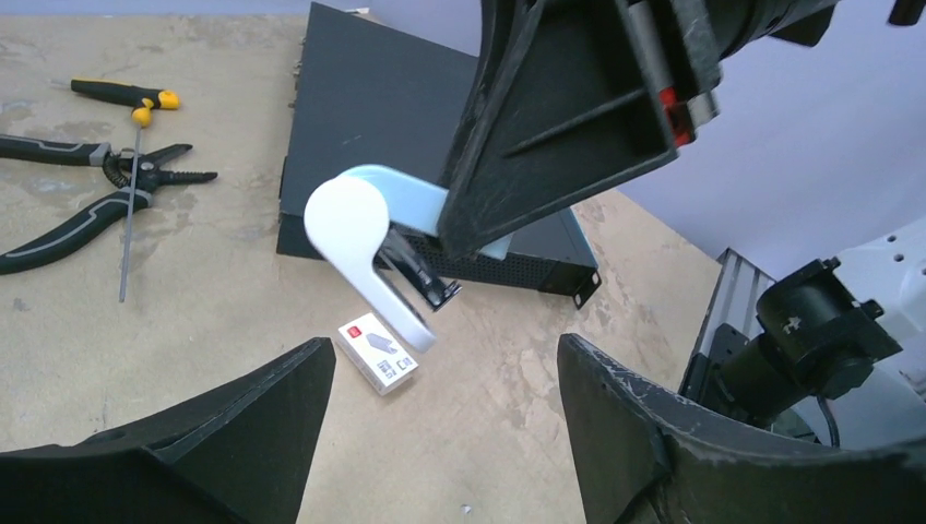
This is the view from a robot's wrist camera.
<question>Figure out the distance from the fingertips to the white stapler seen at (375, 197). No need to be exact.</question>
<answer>about 5 centimetres</answer>
